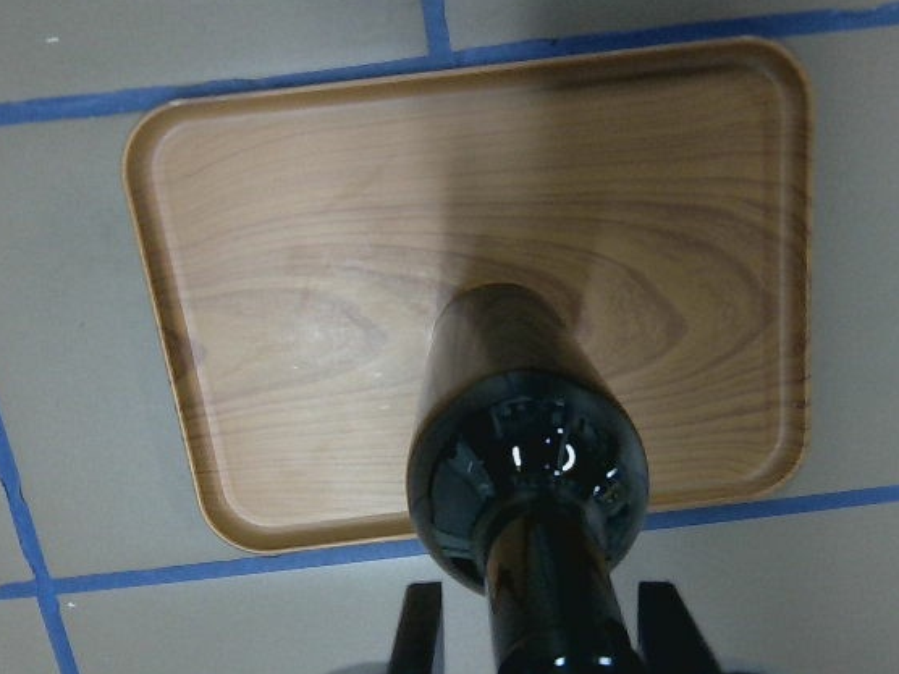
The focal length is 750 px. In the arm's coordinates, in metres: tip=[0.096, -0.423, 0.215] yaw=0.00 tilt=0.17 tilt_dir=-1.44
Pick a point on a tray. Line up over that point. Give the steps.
Tray: at (631, 185)
Where the gripper would land: (537, 626)
Offset right in the picture: about 0.064 m
Offset up in the picture: about 0.081 m
Picture right, in the arm's axes = (cos(yaw), sin(yaw)) = (cos(0.00), sin(0.00)) = (1.000, 0.000)
Picture up, in the arm's axes = (-sin(yaw), cos(yaw)) = (0.000, 1.000)
Move = offset right * picture right + offset up * picture up = 0.064 * (1.000, 0.000) + 0.081 * (0.000, 1.000) = (0.064, 0.081) m
Goal = tip + move = (0.096, -0.423) + (0.064, 0.081) = (0.160, -0.342) m
Length of the move = sqrt(0.064^2 + 0.081^2) = 0.103 m
Lined up to begin with (within 0.02 m)? 0.103 >= 0.02, so no
